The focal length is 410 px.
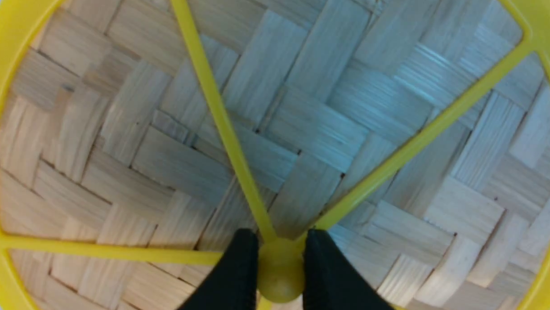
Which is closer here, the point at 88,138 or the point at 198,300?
the point at 198,300

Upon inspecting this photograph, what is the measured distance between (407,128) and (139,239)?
3.58 inches

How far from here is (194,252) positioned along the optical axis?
0.421 ft

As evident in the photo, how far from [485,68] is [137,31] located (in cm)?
10.6

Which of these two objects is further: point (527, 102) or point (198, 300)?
point (527, 102)

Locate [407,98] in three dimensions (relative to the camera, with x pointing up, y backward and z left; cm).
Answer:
(1.7, -12.5, -4.1)

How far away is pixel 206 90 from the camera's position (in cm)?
12.2

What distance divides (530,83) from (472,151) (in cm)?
2.7

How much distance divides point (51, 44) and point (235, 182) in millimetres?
69

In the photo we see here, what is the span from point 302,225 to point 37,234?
86 mm

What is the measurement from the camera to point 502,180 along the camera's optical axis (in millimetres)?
129

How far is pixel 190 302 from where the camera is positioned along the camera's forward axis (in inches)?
3.07

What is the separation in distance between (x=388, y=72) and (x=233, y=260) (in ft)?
0.238

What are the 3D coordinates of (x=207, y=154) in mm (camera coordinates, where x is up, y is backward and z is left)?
(0, -124, 21)

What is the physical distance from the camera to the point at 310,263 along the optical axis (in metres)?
0.102

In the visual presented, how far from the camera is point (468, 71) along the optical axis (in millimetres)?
125

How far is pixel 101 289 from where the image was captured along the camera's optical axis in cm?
13.2

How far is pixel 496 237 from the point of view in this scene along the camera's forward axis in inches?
5.18

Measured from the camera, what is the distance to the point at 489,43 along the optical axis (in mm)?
125

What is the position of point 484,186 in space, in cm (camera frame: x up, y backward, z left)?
(-1.0, -12.9, -6.6)
